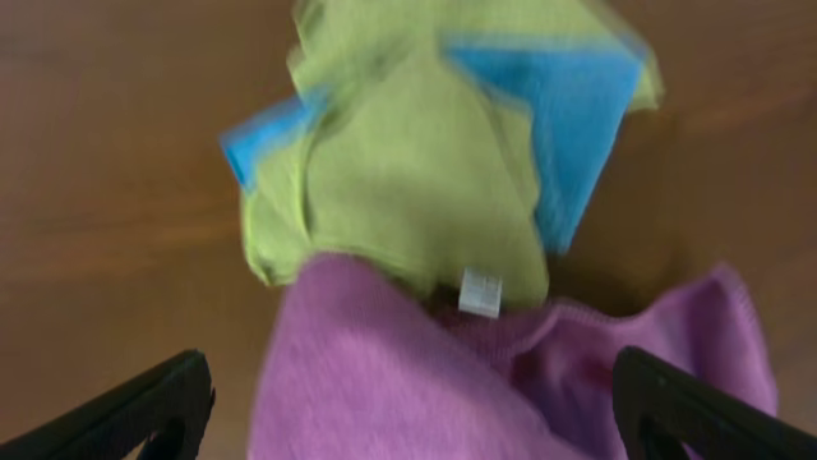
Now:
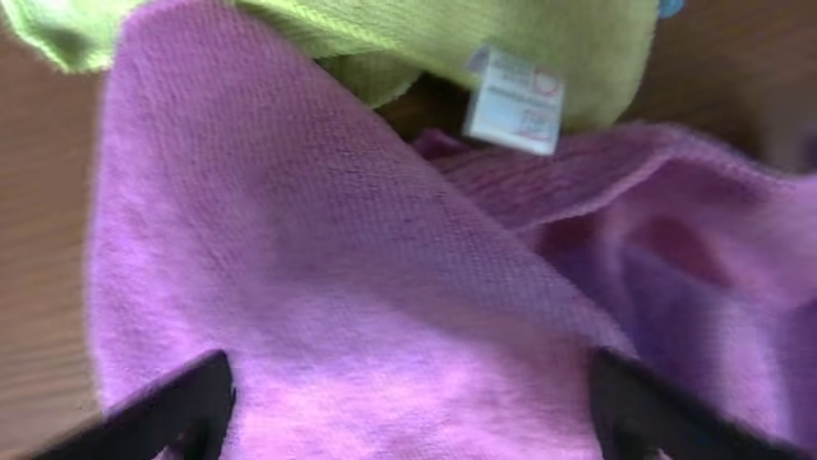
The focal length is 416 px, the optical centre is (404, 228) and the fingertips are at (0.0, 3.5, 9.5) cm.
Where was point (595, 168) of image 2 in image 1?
[527, 326]
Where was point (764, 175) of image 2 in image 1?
[606, 323]
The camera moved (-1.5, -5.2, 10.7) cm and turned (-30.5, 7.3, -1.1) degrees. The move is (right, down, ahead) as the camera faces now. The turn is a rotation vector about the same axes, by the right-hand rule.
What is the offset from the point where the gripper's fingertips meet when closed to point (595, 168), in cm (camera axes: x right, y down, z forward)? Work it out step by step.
Match in image 1: (527, 326)
Lens distortion: small
Without the rotation = (527, 326) rotated by (30.5, -7.3, 1.1) degrees = (472, 101)
Disparity in x = 472 - 595 = -123 px
Pixels from centre = 472 - 404 = 68 px
Depth = (focal length * move right - pixels from centre * move ahead) / disparity = (416 * (-1.5) - 68 * 10.7) / (-123) = (-624 - 727.6) / (-123) = -1351.6 / (-123) = 11.0 cm
Right of the camera = (x - centre x) * depth / focal length = (595 - 404) * 11.0 / 416 = 5.1 cm
Down from the camera = (y - centre y) * depth / focal length = (168 - 228) * 11.0 / 416 = -1.6 cm
Offset = (right, down, depth) - fingertips = (5.1, -1.6, 11.0) - (0.0, 3.5, 9.5) = (5.1, -5.1, 1.5) cm
Between the fingers? no
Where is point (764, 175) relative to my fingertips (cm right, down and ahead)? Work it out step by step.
Match in image 1: (606, 323)
Lens distortion: small
Without the rotation = (606, 323) rotated by (30.5, -7.3, 1.1) degrees = (547, 100)
Disparity in x = 547 - 764 = -217 px
Pixels from centre = 547 - 404 = 143 px
Depth = (focal length * move right - pixels from centre * move ahead) / disparity = (416 * (-1.5) - 143 * 10.7) / (-217) = (-624 - 1530.1) / (-217) = -2154.1 / (-217) = 9.9 cm
Right of the camera = (x - centre x) * depth / focal length = (764 - 404) * 9.9 / 416 = 8.6 cm
Down from the camera = (y - centre y) * depth / focal length = (175 - 228) * 9.9 / 416 = -1.3 cm
Offset = (right, down, depth) - fingertips = (8.6, -1.3, 9.9) - (0.0, 3.5, 9.5) = (8.6, -4.8, 0.4) cm
Between the fingers? no
